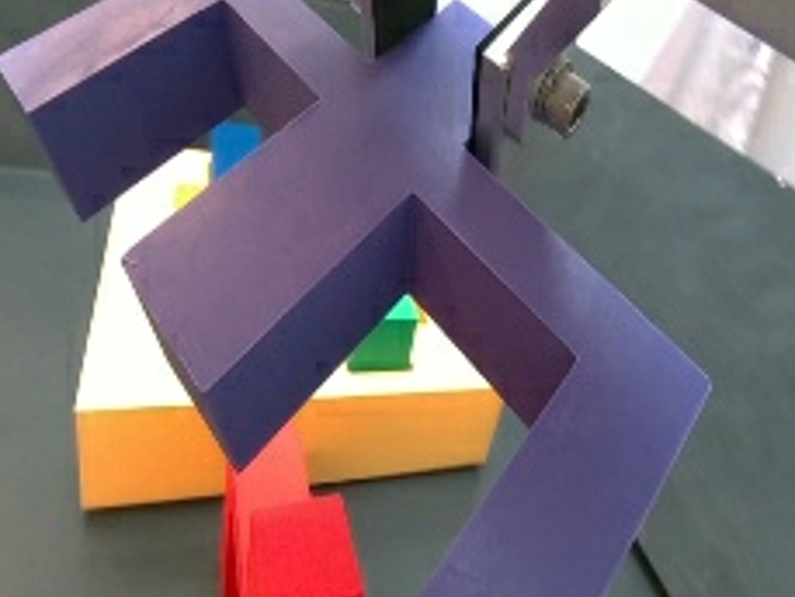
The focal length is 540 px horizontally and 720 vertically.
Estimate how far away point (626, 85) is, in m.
0.523
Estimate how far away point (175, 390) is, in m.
0.265
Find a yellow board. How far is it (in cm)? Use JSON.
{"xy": [140, 439], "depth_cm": 26.1}
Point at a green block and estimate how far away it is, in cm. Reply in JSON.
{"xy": [387, 348], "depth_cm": 30.9}
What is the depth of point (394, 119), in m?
0.129
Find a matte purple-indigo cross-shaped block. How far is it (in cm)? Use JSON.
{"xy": [362, 192], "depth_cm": 11.8}
